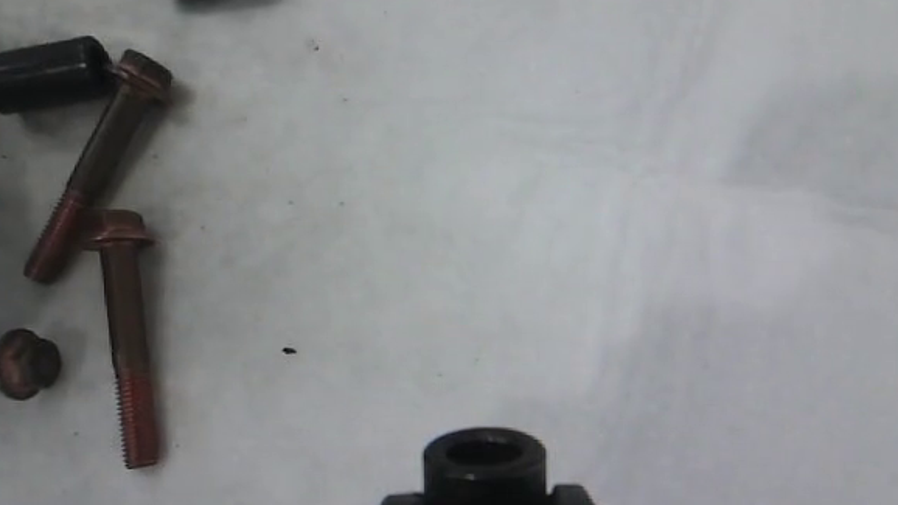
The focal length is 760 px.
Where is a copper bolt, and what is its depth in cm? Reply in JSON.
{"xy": [145, 81], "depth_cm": 22.5}
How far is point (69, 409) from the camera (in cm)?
22.9
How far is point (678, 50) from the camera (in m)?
0.23
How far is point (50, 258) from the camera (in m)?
0.23
